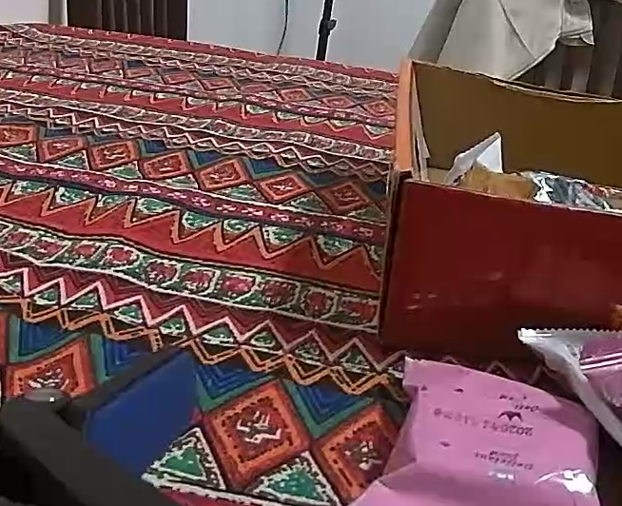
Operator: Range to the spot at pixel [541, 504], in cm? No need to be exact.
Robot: 18 centimeters
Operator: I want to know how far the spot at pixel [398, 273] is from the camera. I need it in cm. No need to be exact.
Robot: 26 centimeters
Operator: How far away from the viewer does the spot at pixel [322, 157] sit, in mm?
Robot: 461 millimeters
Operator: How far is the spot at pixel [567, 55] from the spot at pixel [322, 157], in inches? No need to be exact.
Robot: 35 inches
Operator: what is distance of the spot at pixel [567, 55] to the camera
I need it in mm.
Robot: 1181 millimeters
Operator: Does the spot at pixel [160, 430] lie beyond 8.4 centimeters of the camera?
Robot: yep
